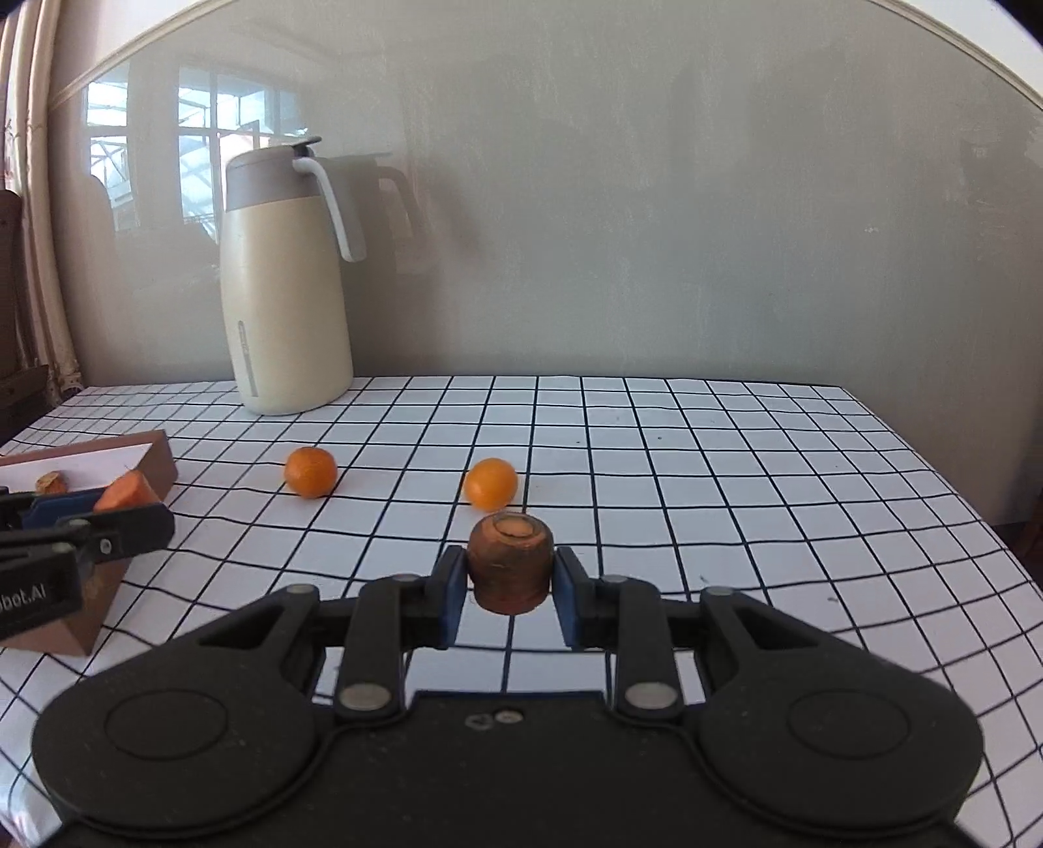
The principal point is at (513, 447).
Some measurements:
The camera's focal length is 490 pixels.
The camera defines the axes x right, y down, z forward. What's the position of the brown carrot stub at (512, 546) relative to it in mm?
(1, 28, 131)
